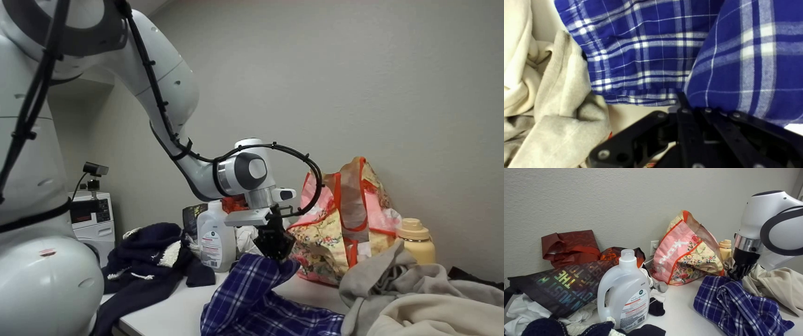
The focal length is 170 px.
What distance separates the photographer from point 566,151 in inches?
9.54

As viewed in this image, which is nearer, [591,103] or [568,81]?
[568,81]

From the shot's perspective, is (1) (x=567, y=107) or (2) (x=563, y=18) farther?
(1) (x=567, y=107)

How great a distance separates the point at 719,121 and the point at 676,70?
7.80 inches

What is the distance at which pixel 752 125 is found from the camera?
0.11 metres

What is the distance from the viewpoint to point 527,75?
0.858ft

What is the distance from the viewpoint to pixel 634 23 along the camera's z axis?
0.850 feet

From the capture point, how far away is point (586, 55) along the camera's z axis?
272 millimetres

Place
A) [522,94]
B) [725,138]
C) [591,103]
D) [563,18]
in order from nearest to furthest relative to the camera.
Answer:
[725,138] → [563,18] → [522,94] → [591,103]

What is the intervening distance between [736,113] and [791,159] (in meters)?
0.04

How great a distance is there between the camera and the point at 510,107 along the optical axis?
0.814 ft

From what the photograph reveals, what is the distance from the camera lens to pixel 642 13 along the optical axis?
0.833 ft

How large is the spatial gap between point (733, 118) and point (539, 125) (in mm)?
251

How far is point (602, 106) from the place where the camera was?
32.9 cm

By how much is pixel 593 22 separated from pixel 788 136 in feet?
0.80

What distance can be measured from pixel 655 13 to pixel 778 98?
200 millimetres

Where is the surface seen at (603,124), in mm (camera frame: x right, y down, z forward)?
(-88, 69, 292)

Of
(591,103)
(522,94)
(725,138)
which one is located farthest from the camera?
(591,103)

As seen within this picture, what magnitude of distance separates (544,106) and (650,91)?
0.17 meters

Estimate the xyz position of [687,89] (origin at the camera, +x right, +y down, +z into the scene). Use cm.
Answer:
(2.8, 0.4, 14.5)

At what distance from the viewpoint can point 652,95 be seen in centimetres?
31.2

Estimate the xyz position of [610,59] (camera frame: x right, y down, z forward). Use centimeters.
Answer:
(-7.2, -4.0, 27.7)

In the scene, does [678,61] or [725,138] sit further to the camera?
[678,61]
